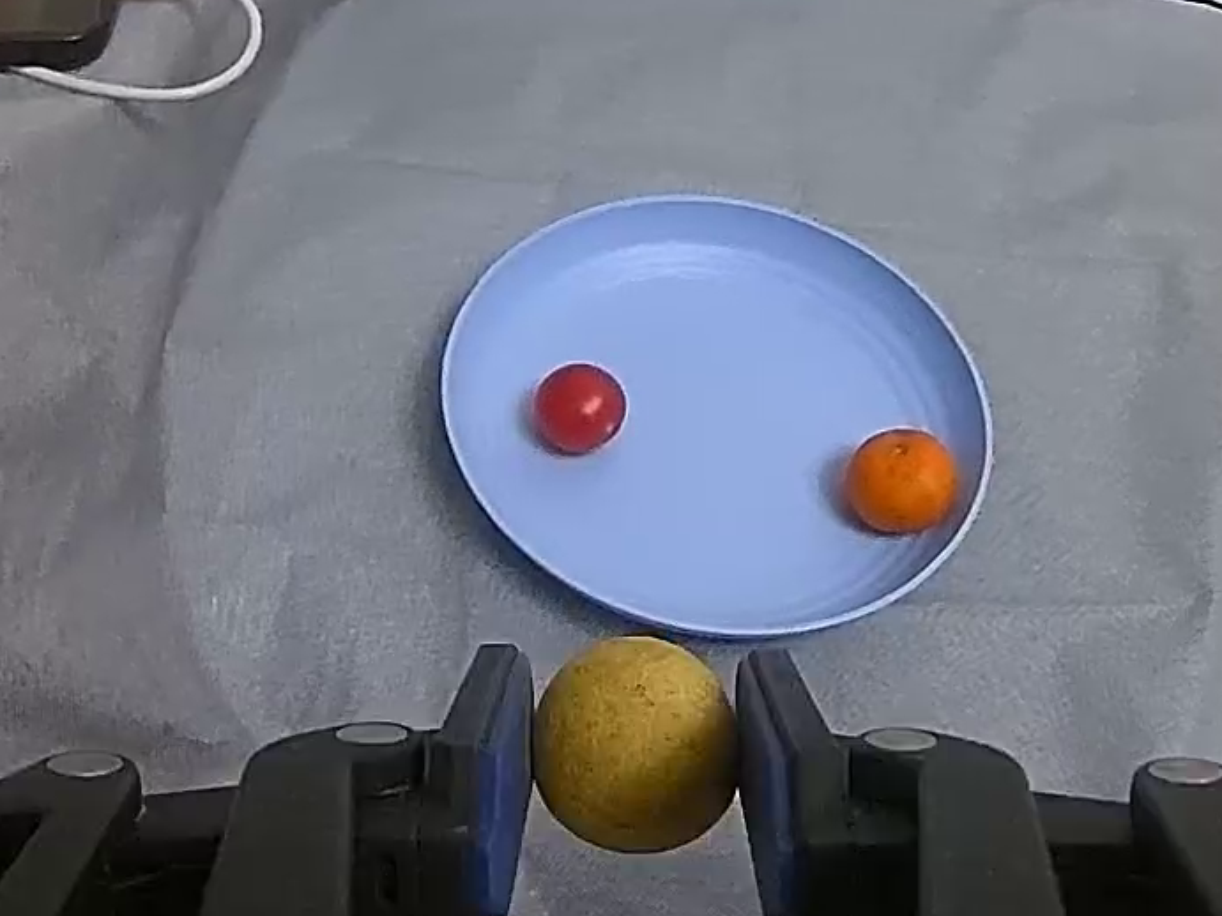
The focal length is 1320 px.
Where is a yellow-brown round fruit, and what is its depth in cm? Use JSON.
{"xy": [633, 729], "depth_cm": 12.7}
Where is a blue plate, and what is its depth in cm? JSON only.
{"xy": [761, 347], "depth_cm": 50.6}
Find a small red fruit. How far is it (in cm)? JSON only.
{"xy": [573, 402], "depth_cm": 45.7}
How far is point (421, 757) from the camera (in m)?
0.11
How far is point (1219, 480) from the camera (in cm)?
48.7
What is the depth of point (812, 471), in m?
0.47
